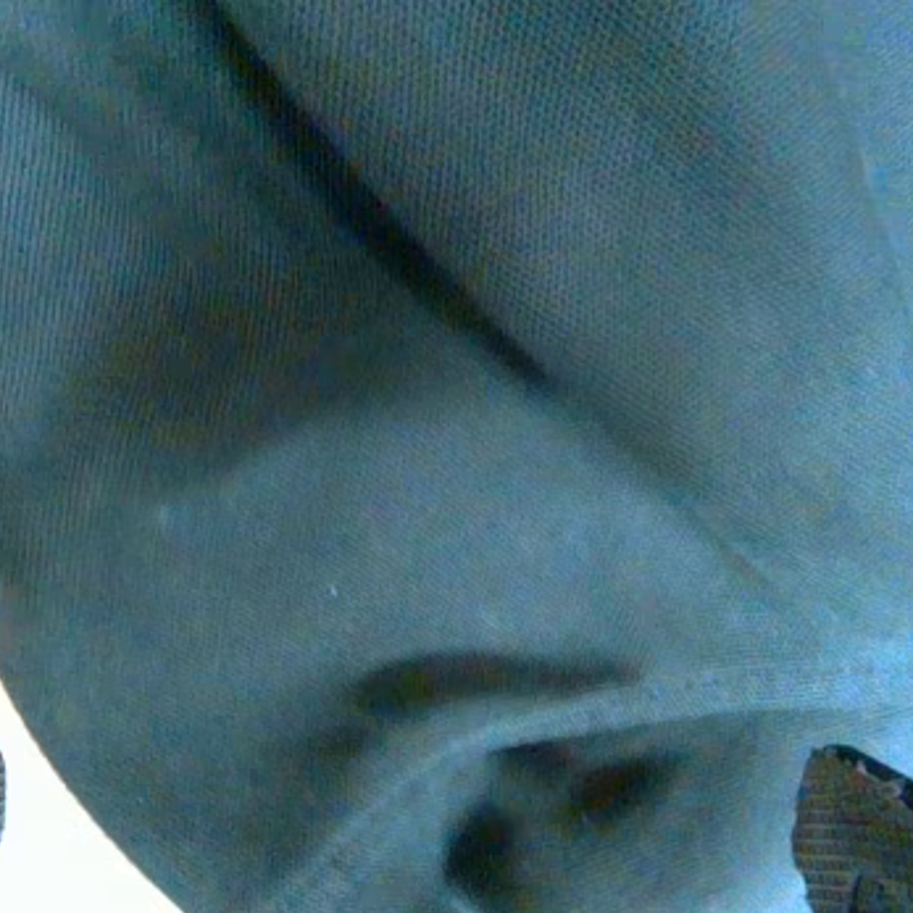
| fingertips to the grey garment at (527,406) (inches) | 2.2 |
